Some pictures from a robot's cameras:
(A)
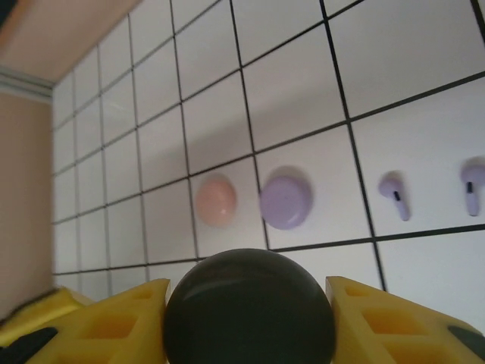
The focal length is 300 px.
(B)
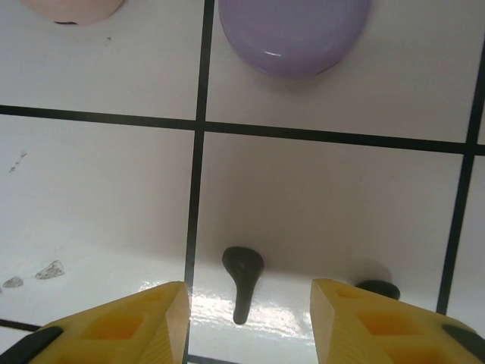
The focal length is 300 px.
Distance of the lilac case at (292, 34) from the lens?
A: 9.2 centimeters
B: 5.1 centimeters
A

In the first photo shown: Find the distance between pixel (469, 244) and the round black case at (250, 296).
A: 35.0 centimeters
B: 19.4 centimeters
B

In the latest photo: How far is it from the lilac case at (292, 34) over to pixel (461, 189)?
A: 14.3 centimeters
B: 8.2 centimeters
B

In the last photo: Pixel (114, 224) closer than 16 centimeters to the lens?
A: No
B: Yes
B

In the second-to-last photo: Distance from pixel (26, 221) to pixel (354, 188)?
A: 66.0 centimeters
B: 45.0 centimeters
A

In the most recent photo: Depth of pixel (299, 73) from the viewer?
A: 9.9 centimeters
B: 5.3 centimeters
A

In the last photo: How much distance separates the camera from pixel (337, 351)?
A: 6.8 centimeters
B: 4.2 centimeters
A

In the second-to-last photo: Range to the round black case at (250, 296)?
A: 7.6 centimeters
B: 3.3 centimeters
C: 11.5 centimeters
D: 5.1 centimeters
A

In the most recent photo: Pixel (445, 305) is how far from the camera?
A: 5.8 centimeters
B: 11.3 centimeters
B

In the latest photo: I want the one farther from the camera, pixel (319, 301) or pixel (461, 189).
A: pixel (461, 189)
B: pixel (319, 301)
A

